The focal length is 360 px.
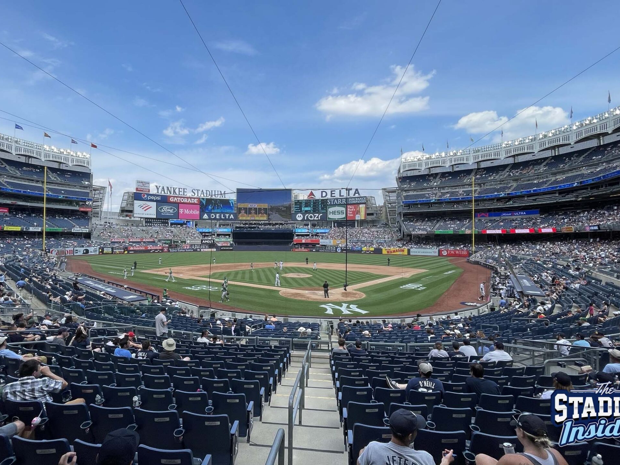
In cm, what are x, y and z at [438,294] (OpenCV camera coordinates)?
(1051, 517, 3070)

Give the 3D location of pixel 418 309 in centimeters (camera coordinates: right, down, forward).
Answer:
(729, 532, 2527)

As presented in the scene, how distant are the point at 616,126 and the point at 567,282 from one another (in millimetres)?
47006

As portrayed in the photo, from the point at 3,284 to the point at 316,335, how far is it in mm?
21912

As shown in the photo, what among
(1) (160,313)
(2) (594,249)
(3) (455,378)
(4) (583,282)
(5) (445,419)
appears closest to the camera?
(5) (445,419)

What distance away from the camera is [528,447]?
3.40m

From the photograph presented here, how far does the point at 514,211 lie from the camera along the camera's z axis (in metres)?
75.8

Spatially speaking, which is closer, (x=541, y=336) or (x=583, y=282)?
(x=541, y=336)

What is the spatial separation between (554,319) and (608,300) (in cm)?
664

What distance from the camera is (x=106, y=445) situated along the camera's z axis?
252 centimetres

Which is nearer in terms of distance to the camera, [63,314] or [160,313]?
[160,313]

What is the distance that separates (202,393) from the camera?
5316mm

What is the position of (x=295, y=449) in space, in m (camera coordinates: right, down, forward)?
(-0.24, 3.26, 5.34)

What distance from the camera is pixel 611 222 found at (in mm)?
51699

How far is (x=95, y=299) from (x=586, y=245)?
6105cm

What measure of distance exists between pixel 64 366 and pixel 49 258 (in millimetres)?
45836

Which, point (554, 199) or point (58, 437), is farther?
point (554, 199)

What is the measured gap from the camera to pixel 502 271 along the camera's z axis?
132ft

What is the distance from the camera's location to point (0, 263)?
113 ft

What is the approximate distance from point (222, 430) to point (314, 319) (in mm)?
17563

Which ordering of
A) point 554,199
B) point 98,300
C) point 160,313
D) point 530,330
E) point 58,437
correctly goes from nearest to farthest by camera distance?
point 58,437
point 160,313
point 530,330
point 98,300
point 554,199

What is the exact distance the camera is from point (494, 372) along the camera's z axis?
339 inches

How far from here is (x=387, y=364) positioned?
959 centimetres
